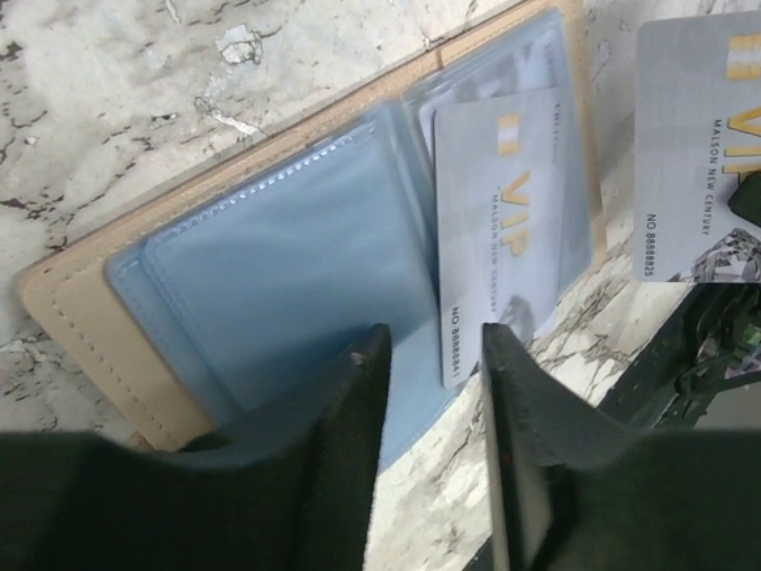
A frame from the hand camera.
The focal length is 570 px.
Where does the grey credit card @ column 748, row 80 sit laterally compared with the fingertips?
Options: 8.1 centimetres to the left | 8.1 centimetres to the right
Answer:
8.1 centimetres to the right
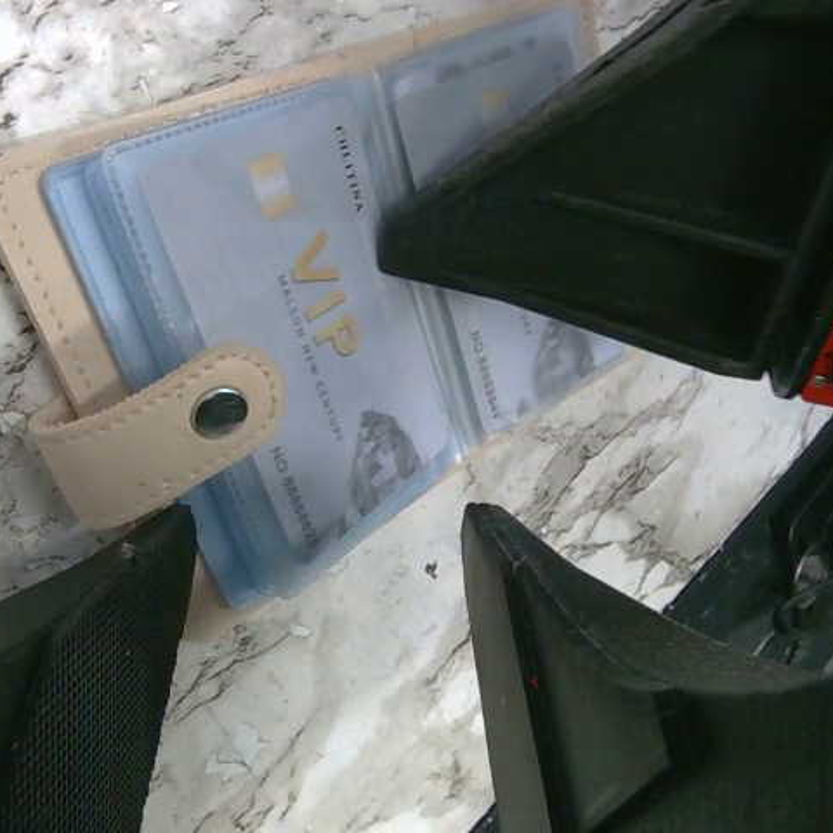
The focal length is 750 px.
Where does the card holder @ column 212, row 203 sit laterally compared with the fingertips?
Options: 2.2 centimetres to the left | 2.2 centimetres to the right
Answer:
2.2 centimetres to the left
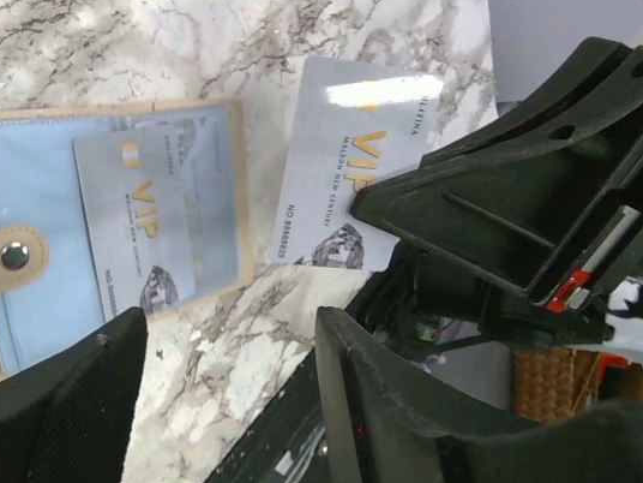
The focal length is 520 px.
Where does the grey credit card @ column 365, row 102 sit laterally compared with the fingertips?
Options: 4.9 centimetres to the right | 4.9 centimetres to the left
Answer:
4.9 centimetres to the right
